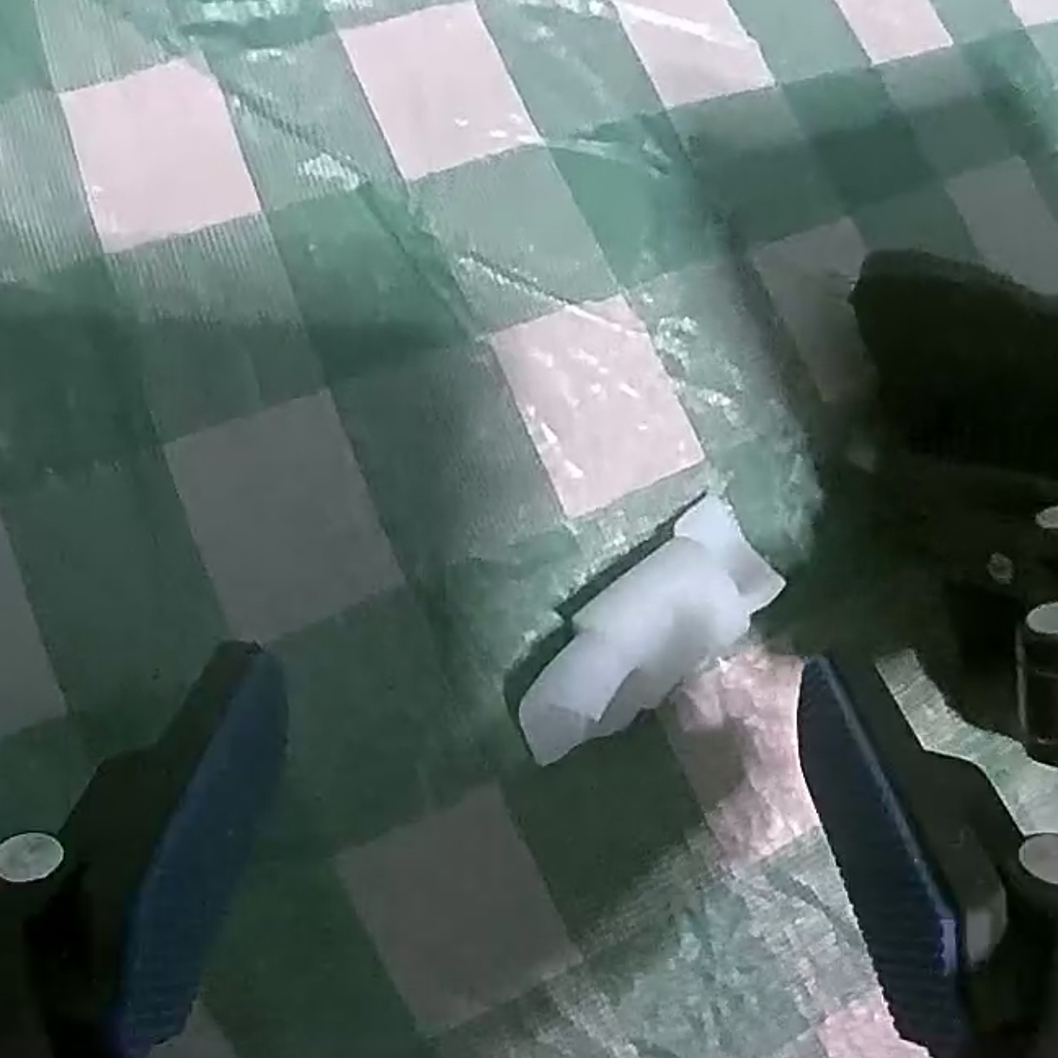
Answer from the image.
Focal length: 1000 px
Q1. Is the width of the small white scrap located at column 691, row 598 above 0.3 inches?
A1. yes

